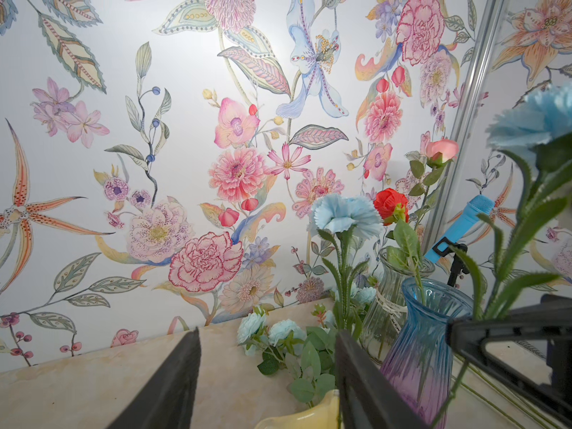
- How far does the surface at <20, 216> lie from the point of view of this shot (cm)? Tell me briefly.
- The range from the camera to the surface at <20, 216> is 33.9 centimetres.
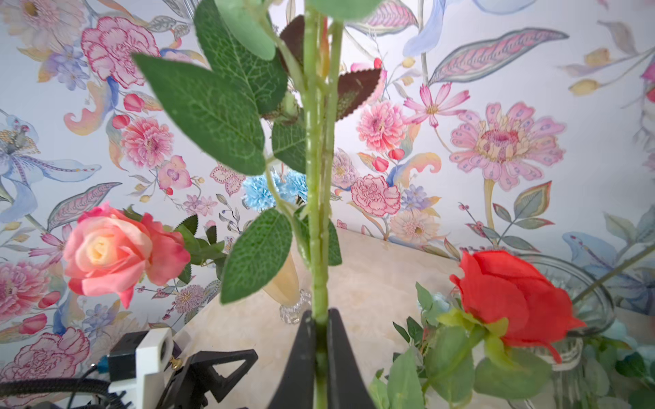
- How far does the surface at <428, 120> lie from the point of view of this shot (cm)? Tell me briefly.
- The range from the camera to the surface at <428, 120> is 43.6 centimetres.
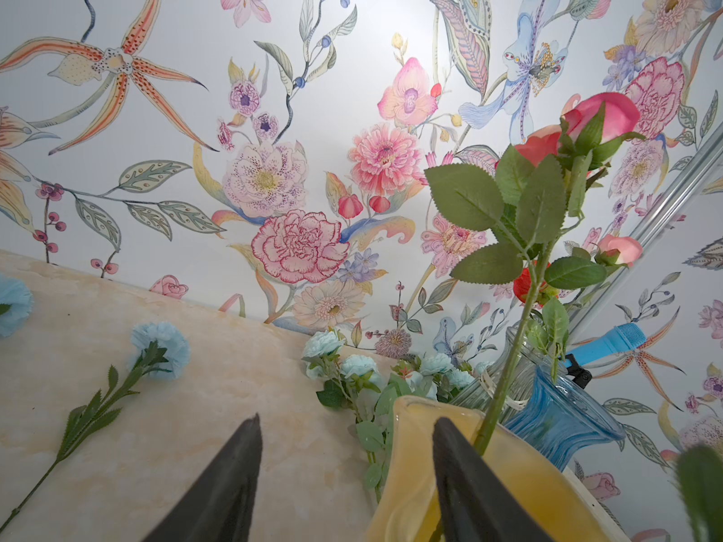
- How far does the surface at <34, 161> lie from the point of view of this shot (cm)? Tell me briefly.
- The range from the camera to the surface at <34, 161> is 34.3 centimetres.
